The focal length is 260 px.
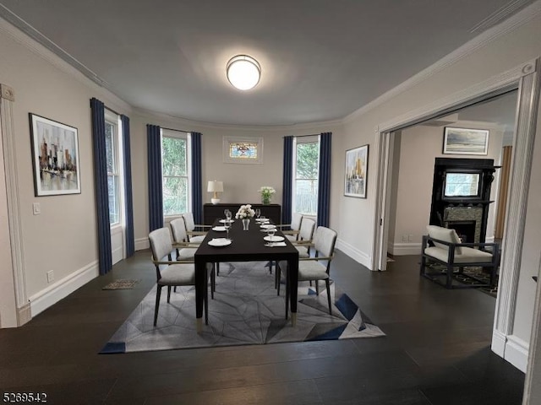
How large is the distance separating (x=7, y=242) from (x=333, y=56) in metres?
3.53

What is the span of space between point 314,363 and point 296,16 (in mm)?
2700

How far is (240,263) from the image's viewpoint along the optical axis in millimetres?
4285

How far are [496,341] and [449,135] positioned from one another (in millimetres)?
4084

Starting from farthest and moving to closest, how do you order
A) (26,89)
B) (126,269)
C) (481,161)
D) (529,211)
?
(481,161) > (126,269) > (26,89) > (529,211)

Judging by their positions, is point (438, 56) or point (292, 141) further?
point (292, 141)

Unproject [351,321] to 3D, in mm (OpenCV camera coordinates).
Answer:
(811, 1193, 2578)

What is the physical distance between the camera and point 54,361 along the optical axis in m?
1.95

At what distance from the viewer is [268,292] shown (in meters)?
3.20

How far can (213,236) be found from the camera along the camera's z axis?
3.00 meters

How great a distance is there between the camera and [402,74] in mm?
3020

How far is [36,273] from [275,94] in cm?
353

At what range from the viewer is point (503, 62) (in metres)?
2.06

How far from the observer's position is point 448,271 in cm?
348

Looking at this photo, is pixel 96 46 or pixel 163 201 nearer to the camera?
pixel 96 46

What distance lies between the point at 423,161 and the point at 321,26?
3.86m

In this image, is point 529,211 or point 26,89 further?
point 26,89

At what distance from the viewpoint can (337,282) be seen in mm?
3586

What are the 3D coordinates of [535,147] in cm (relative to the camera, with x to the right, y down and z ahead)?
(188, -39, 182)

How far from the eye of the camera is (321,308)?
2.83 metres

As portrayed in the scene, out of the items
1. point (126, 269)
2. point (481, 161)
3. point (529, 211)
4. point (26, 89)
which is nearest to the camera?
point (529, 211)

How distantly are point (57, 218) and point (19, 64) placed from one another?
1.52 metres

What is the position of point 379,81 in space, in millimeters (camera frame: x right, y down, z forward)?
(1372, -1532, 3242)
